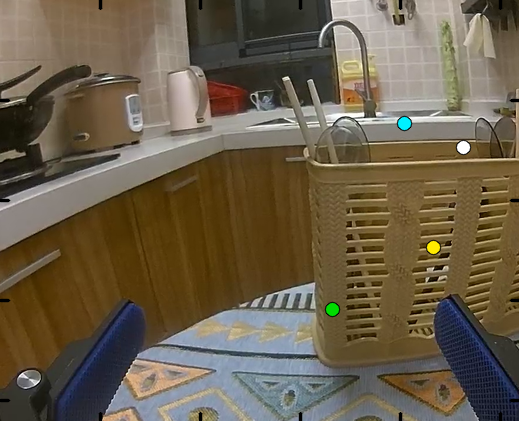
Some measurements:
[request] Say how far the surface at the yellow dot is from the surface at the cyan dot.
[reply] Roughly 80.1 centimetres.
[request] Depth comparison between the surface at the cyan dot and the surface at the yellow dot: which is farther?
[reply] The surface at the cyan dot.
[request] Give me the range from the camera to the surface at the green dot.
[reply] Roughly 22.7 centimetres.
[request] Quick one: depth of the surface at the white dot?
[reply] Roughly 25.4 centimetres.
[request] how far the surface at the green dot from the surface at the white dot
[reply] Roughly 16.4 centimetres.
